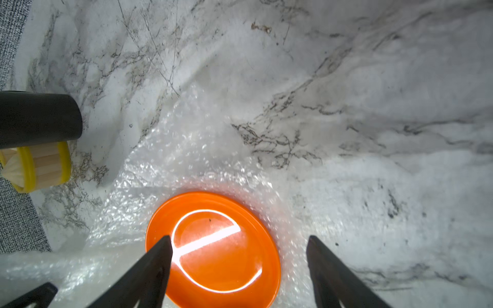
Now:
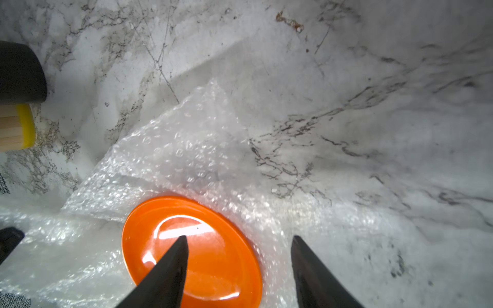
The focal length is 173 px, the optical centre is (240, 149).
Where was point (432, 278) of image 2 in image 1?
[424, 208]
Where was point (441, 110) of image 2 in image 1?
[383, 60]
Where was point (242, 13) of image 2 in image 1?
[227, 30]
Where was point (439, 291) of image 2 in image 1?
[434, 220]
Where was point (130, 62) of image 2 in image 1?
[148, 86]
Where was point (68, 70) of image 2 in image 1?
[100, 106]
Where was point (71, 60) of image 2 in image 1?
[103, 97]
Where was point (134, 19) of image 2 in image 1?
[150, 54]
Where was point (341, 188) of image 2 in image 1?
[326, 145]
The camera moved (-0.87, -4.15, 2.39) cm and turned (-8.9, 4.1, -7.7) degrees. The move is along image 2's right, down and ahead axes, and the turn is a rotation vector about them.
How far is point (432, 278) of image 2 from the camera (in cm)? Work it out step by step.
Same point in image 1: (424, 208)
Lens distortion: small, but non-square pixels can throw off triangulation
Depth by eye ≈ 10.9 cm
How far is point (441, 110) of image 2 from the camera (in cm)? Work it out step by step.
Same point in image 1: (383, 60)
Lens distortion: small, but non-square pixels can throw off triangulation
Depth by eye ≈ 9.0 cm
